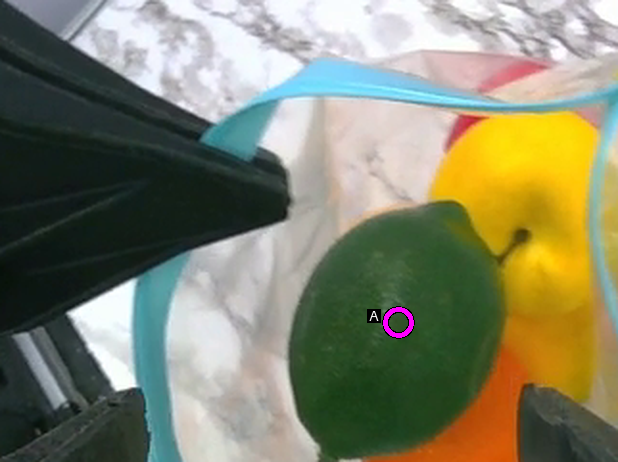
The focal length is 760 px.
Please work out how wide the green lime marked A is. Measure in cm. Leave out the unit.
6.8

